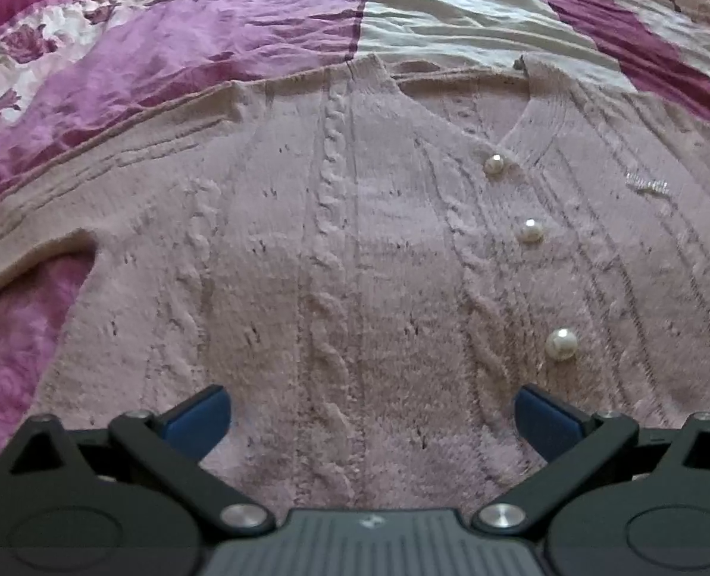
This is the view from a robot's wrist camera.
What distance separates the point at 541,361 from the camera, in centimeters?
17.3 cm

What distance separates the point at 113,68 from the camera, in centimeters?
44.2 cm

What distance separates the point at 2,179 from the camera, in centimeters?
30.6 cm

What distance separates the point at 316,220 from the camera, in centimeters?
23.4 cm

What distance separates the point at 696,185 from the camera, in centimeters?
24.8 cm

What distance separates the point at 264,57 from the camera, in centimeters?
39.5 cm

